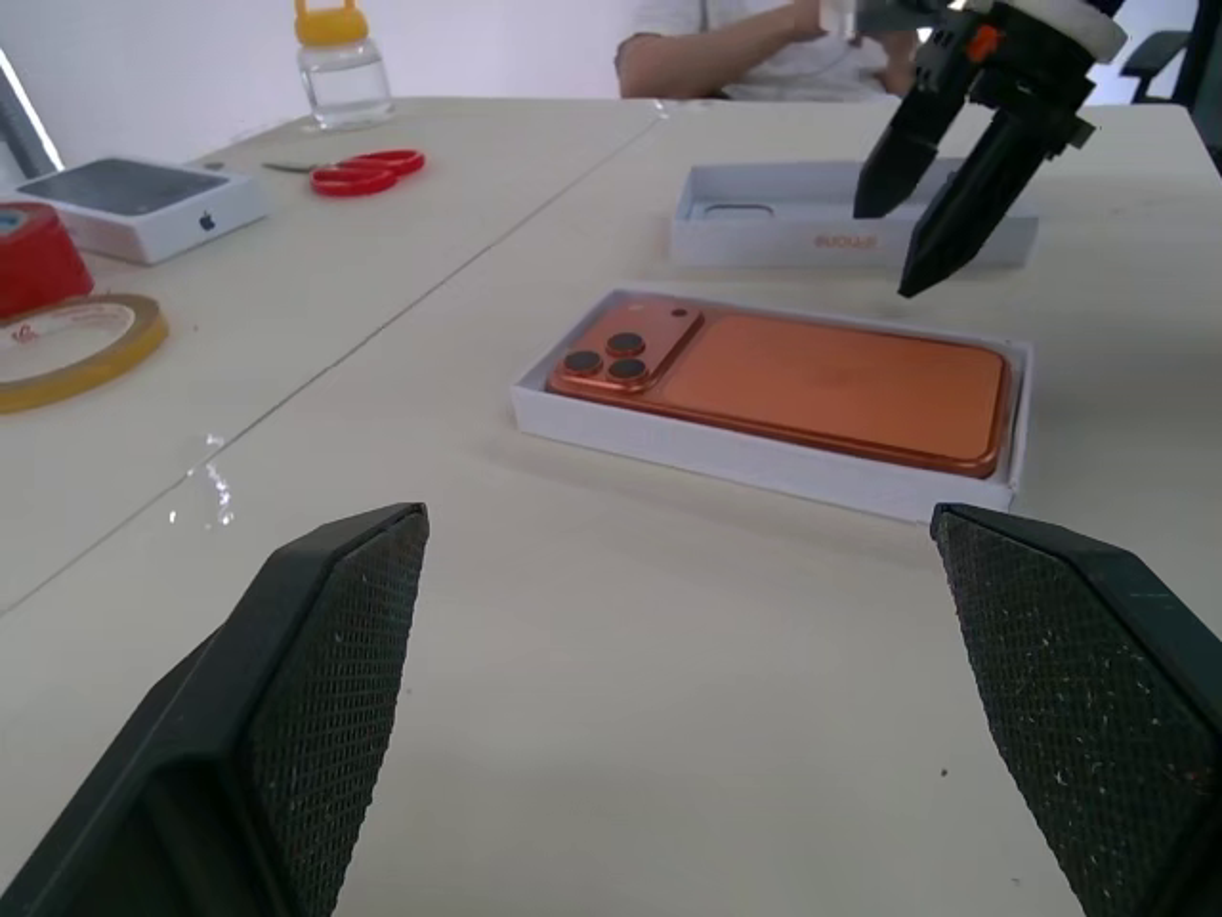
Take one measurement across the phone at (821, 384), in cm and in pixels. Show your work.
Actual size: about 15.3 cm
Edge pixels: (576, 342), (1008, 417)
Apparent size = sqrt((1008 - 576)^2 + (417 - 342)^2) = 438 px
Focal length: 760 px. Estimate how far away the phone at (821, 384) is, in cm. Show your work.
Depth = focal length * actual size / apparent size = 760 * 15.3 / 438 = 26.5 cm
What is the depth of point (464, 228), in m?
0.464
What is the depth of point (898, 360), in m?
0.267
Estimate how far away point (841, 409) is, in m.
0.247
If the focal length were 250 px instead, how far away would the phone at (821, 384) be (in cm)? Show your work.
Depth = focal length * actual size / apparent size = 250 * 15.3 / 438 = 8.7 cm
